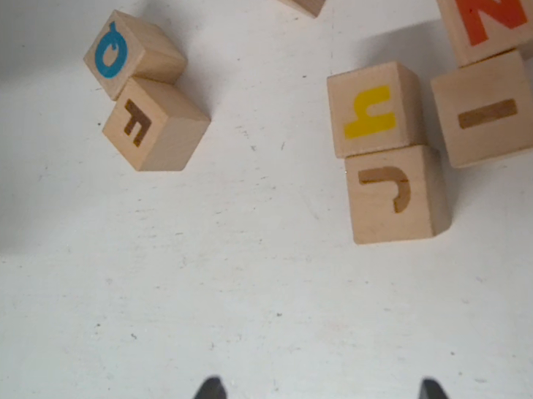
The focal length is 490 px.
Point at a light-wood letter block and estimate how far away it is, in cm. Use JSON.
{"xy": [490, 119], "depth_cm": 16.0}
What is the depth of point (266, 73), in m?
0.231
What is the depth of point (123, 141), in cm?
22.4
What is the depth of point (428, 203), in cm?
16.6
